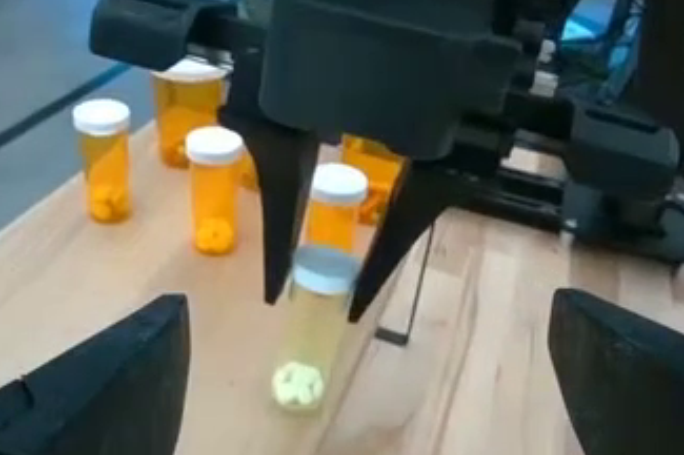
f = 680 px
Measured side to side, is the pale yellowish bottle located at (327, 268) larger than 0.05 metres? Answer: No
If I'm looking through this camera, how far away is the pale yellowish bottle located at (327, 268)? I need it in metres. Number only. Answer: 0.245
